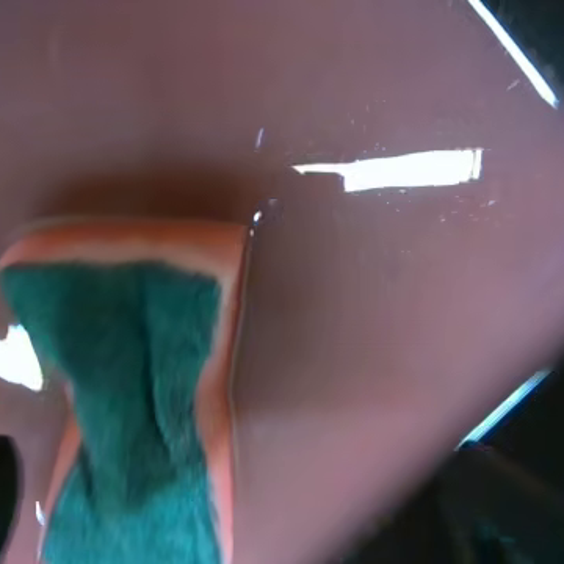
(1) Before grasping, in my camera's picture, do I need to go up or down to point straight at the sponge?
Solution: up
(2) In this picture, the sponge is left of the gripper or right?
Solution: left
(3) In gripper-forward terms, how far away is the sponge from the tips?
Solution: 0.8 in
